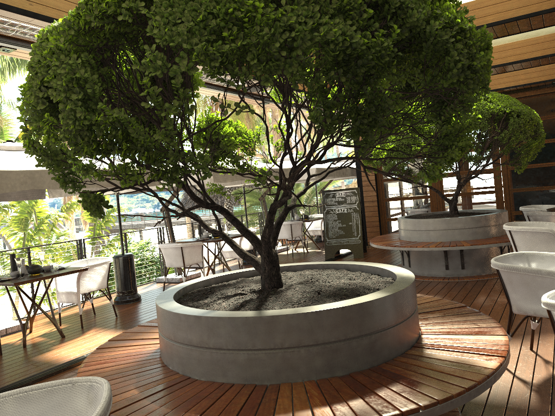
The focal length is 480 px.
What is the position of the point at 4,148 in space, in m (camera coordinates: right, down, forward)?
(-2.99, -0.55, 5.26)

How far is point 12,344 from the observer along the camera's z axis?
5.42m

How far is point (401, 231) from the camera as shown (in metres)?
7.45

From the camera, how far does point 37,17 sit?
376 cm

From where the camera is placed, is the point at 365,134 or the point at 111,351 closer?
the point at 365,134

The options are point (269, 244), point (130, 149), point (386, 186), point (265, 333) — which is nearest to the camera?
point (130, 149)

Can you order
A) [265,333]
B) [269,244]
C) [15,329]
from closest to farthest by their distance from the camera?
[265,333]
[269,244]
[15,329]

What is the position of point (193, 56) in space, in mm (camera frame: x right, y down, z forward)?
(-284, -485, 1630)

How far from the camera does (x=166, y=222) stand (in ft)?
29.6

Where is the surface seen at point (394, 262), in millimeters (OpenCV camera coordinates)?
(2093, 1136, 8573)

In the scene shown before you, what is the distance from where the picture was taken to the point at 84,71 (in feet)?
5.96

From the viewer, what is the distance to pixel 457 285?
632cm

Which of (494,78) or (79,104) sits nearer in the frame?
(79,104)

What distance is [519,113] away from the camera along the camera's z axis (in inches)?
247

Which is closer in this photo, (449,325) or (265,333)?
(265,333)

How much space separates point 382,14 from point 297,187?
52.0 feet

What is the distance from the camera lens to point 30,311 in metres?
5.51

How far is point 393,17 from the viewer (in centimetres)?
197

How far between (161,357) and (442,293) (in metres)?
4.12

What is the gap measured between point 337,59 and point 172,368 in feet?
6.15

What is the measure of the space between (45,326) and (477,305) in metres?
5.26

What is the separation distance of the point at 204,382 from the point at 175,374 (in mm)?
231

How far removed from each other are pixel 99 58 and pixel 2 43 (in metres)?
2.81
